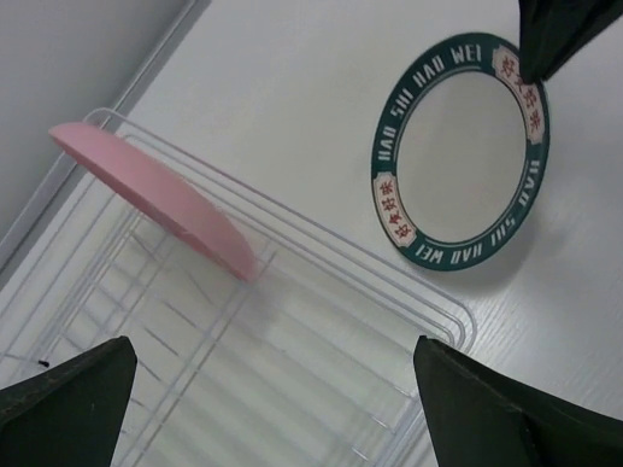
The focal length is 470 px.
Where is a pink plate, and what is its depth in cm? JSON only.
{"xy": [129, 171], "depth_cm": 30.2}
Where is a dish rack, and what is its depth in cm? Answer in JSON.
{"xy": [274, 416], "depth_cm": 42.7}
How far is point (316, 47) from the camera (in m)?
0.526
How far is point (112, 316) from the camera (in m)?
0.521
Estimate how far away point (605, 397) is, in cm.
34.4
